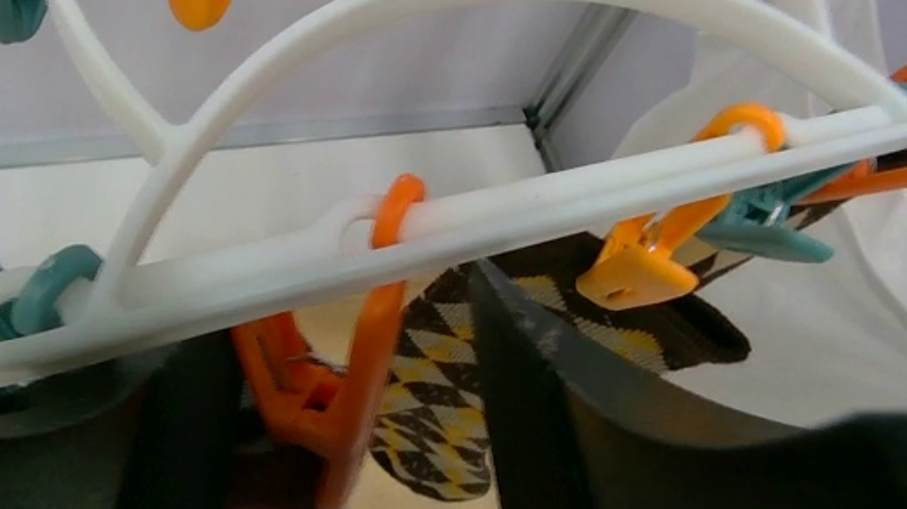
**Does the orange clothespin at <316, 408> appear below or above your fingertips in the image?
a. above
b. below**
b

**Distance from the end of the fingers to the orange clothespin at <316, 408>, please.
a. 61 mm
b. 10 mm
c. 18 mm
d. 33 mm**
d

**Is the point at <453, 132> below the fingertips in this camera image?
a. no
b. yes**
a

